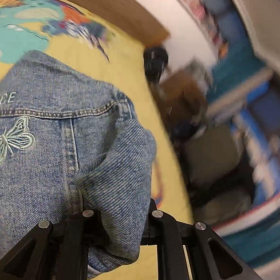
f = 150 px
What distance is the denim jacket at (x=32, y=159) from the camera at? 4.7 inches
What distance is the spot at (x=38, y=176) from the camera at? 4.5 inches
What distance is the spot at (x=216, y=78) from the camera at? 63.3 inches
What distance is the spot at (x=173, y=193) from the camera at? 20.4 inches
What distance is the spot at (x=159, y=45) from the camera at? 51.9 inches
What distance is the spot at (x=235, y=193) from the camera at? 37.6 inches
